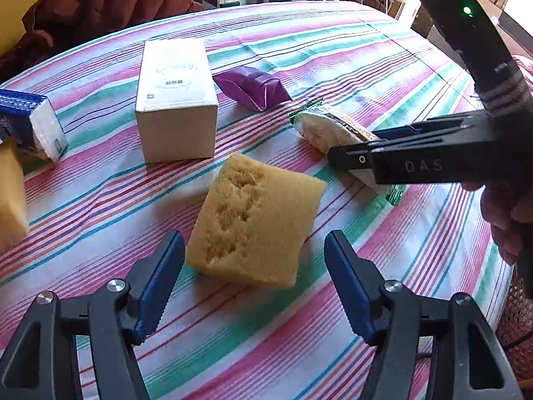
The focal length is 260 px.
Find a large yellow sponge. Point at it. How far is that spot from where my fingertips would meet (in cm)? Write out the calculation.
Where the fingertips would meet: at (253, 230), depth ≈ 13.1 cm
Large yellow sponge: at (258, 212), depth ≈ 13.8 cm
Forward = object depth - fingertip depth = 13.8 - 13.1 = 0.7 cm
Right of the fingertips ≈ 0.3 cm
Down from the fingertips ≈ -0.8 cm
Distance = sqrt(forward^2 + right^2 + down^2) = sqrt(0.7^2 + 0.3^2 + (-0.8)^2) = 1.1 cm
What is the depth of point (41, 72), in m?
0.227
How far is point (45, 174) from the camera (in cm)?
15.3
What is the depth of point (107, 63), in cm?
24.6
